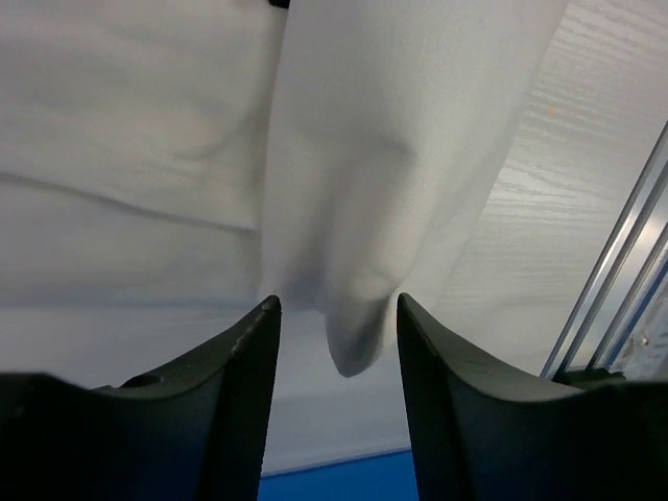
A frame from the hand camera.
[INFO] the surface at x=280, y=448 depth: 23.4 centimetres.
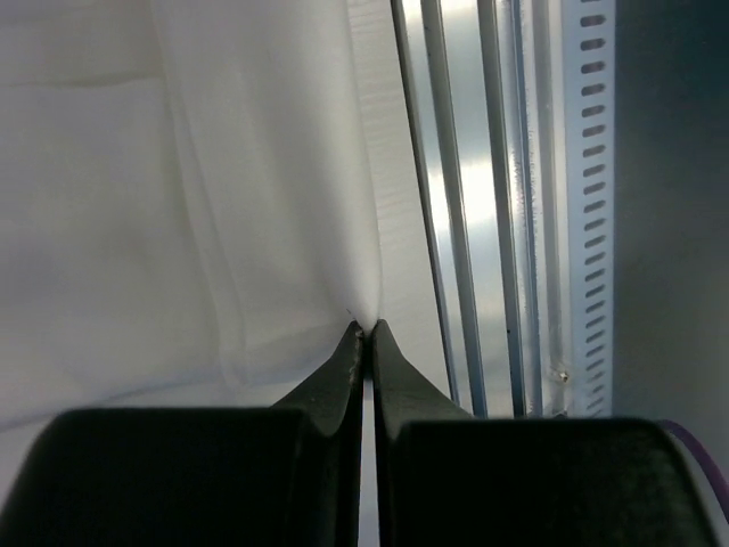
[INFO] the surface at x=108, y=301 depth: 16.4 centimetres.
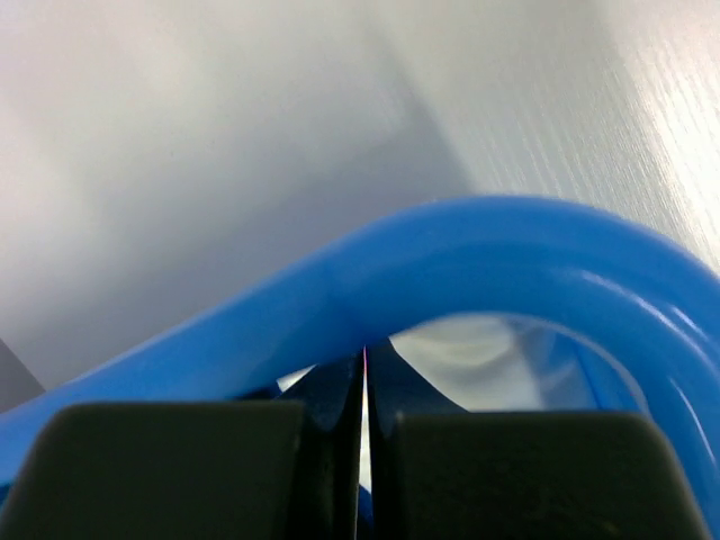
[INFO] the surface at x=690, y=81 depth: 14.7 centimetres.
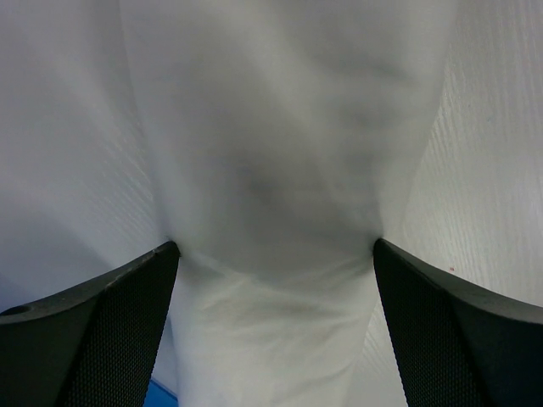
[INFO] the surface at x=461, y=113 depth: 15.1 centimetres.
